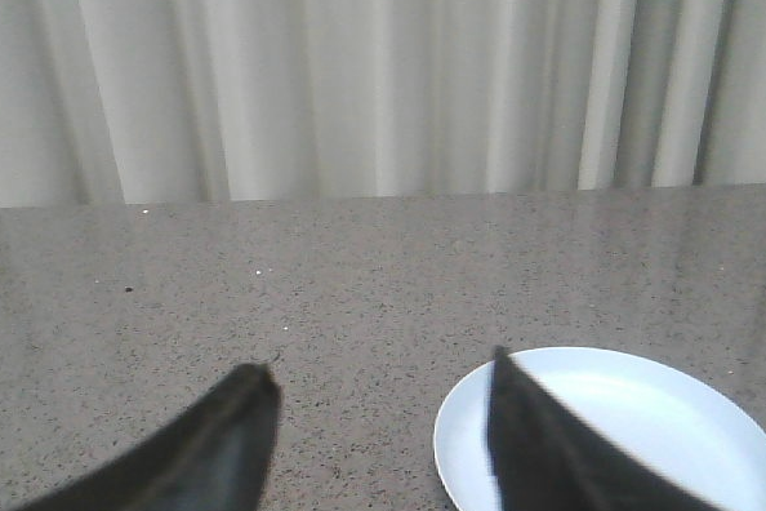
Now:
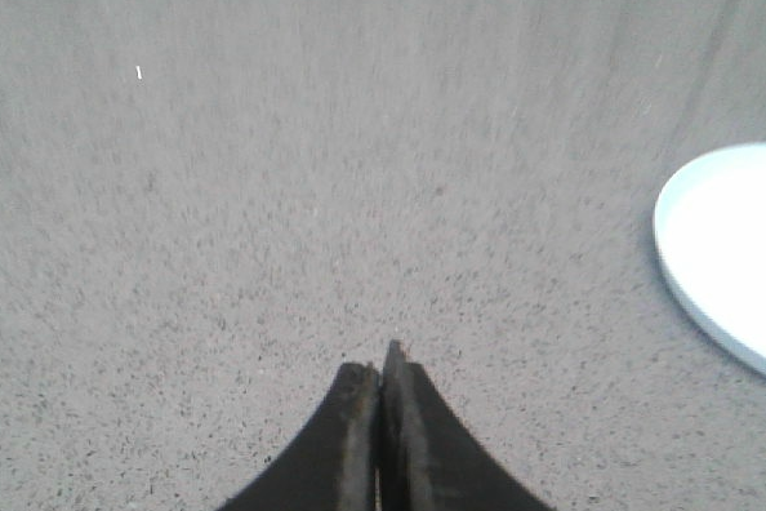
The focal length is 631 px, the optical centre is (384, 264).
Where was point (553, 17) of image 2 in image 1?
[623, 224]
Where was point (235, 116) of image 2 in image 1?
[348, 300]
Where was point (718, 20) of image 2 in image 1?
out of view
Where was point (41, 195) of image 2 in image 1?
[190, 360]
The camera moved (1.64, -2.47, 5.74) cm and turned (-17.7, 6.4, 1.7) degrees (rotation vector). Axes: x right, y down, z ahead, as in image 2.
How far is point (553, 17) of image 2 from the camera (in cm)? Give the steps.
In image 1: (623, 224)
Lens distortion: small
With the camera's turn undone = (623, 224) rotated by (17.7, -6.4, -1.7) degrees = (554, 16)
Shift in x = 554 - 553 = 1 px, too small to triangulate
Depth ≈ 56.6 cm
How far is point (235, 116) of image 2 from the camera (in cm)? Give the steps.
In image 1: (348, 300)
Lens distortion: small
With the camera's turn undone = (348, 300) rotated by (17.7, -6.4, -1.7) degrees = (272, 103)
Shift in x = 272 - 235 = 37 px
Pixels from centre = 272 - 384 = -112 px
Depth = (focal length · move right - pixels from centre · move ahead) / shift = (631 · 1.64 - (-112) · 5.74) / 37 = (1034.84 - (-642.88)) / 37 = 1677.72 / 37 = 45.3 cm
